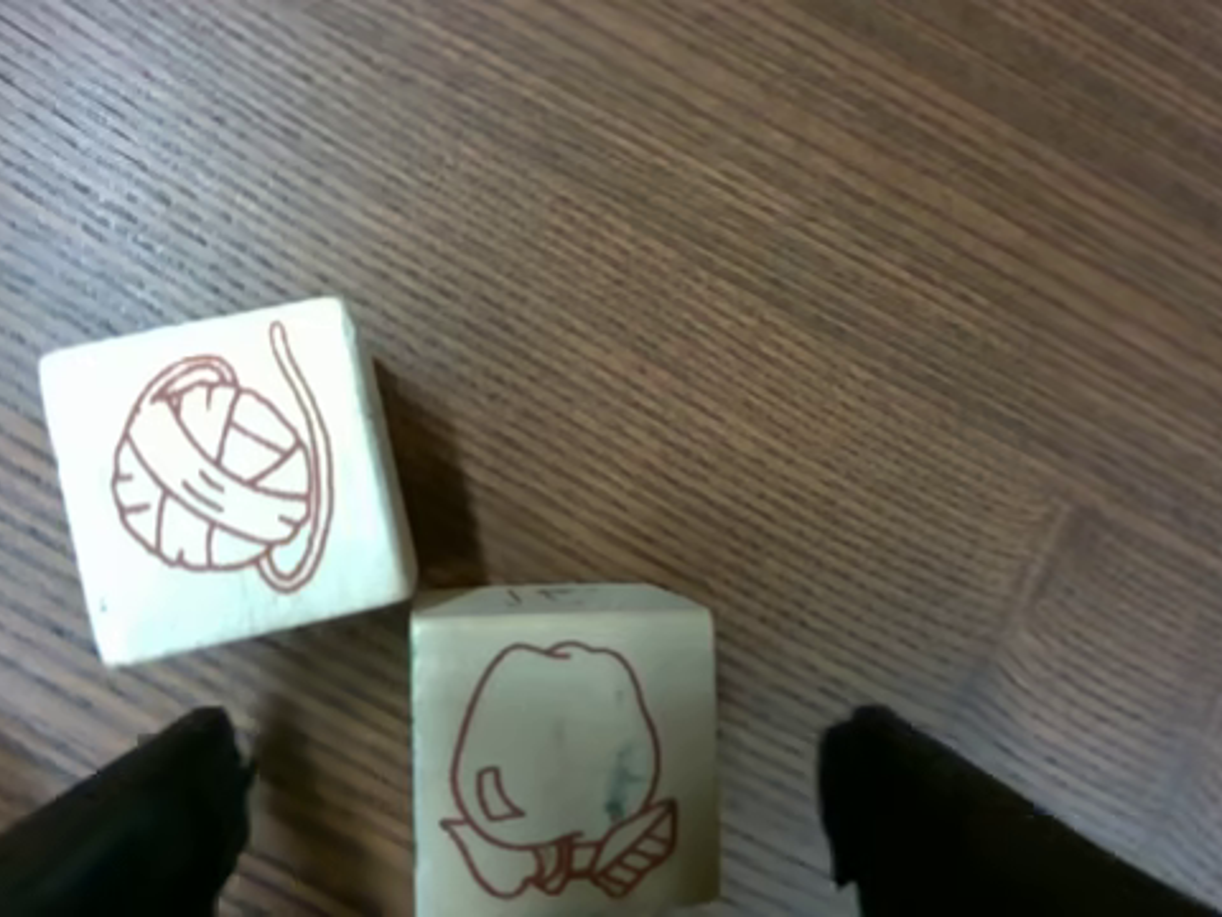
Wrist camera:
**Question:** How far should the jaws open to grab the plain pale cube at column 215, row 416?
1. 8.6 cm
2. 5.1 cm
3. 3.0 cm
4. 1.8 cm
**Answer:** 3

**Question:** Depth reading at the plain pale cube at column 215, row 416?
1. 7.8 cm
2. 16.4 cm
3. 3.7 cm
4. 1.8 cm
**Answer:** 1

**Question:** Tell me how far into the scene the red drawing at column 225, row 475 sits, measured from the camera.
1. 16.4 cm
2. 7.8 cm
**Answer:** 2

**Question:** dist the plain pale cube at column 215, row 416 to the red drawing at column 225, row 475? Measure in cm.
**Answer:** 0.6 cm.

